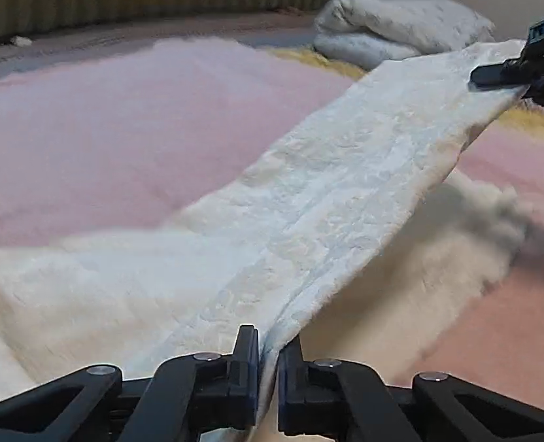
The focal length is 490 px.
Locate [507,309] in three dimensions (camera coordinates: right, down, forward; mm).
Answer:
(138, 51, 260)

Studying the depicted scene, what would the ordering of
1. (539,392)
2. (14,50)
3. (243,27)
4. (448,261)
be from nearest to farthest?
(539,392), (448,261), (14,50), (243,27)

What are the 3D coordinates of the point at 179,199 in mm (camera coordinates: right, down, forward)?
(-68, -16, 358)

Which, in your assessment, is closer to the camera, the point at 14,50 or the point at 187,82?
the point at 187,82

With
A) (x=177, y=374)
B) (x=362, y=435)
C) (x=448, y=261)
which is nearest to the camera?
(x=362, y=435)

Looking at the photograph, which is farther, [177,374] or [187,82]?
[187,82]

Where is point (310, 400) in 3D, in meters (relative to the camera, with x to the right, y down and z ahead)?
(0.008, 0.038, 0.098)

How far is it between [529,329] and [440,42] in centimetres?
85.5

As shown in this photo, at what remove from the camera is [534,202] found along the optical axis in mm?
392

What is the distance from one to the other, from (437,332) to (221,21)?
1.706m

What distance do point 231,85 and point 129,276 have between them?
1.444 ft

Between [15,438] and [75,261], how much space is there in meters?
0.202

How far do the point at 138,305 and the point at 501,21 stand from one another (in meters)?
2.083

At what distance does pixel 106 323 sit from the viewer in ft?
0.729

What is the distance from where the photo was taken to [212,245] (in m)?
0.281

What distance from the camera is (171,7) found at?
164.1 centimetres

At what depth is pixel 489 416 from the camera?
0.261 feet

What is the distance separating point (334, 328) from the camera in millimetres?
234

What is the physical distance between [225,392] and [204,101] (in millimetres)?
510

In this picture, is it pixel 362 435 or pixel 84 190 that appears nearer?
pixel 362 435

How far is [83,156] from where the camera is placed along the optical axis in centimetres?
41.7

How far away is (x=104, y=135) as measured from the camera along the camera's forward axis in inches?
18.32

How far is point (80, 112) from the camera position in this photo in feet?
1.704
